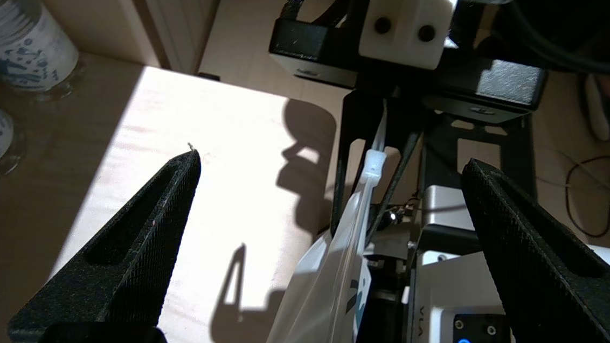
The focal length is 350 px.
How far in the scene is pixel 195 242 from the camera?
30.8cm

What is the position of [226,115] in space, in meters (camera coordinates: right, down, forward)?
(-0.080, -0.057, 0.356)

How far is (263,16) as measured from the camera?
141.9 centimetres

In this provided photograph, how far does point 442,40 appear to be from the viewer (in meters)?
0.126

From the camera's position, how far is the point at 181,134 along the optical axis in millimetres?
344

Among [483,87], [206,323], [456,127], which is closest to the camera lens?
[483,87]

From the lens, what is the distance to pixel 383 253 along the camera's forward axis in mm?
852

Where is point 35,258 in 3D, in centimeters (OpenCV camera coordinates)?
(-22.4, 7.3, 28.9)

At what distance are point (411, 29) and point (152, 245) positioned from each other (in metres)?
0.110

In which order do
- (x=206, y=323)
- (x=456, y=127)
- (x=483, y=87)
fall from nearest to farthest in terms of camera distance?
(x=483, y=87) → (x=206, y=323) → (x=456, y=127)

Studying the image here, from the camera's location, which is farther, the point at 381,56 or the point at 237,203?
the point at 237,203

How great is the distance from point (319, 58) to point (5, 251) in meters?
0.313

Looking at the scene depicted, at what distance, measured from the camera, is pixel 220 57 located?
52.60 inches

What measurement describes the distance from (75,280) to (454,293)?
328mm

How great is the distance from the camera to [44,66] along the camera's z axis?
302mm

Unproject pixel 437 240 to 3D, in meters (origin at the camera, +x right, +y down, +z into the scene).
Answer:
(0.166, 0.087, 0.438)

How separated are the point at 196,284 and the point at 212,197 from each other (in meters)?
0.078

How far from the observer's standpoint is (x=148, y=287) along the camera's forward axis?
0.271 ft

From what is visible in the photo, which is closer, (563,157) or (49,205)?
(49,205)

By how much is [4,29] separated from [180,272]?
0.230 metres

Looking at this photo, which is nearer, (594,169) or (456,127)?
(456,127)

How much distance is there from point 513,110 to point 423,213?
327 millimetres

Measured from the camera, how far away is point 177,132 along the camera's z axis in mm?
344
